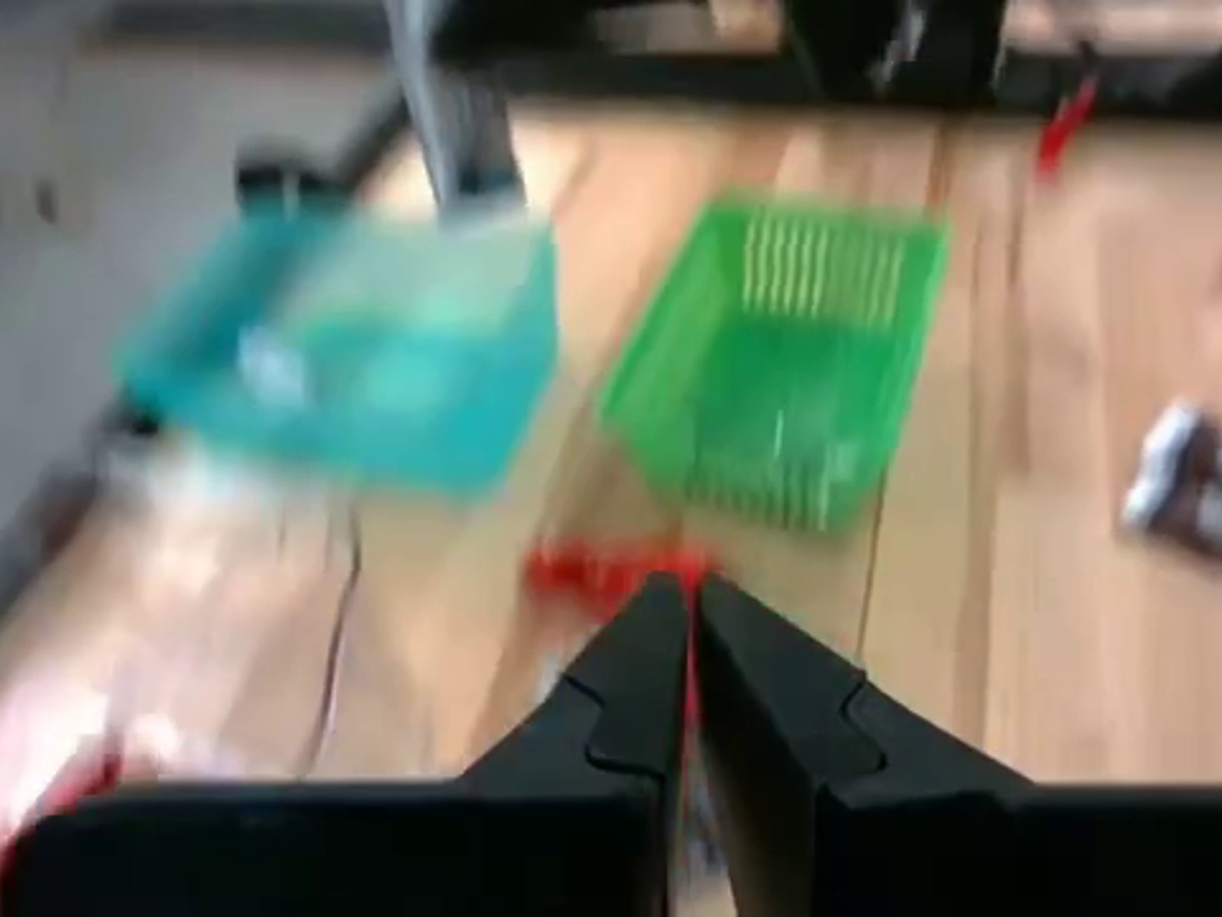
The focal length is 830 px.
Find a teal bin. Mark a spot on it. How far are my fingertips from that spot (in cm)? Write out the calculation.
Where the fingertips would meet: pixel (689, 610), depth ≈ 11.0 cm
Teal bin: pixel (342, 355), depth ≈ 44.7 cm
Forward = object depth − fingertip depth = 44.7 − 11.0 = 33.7 cm
Right of the fingertips ≈ -15.7 cm
Down from the fingertips ≈ -7.9 cm
Distance = √(forward² + right² + down²) = √(33.7² + (-15.7)² + (-7.9)²) = 38.0 cm
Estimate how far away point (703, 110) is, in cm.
55.7
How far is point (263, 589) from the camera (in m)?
0.359
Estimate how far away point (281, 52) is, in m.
2.838
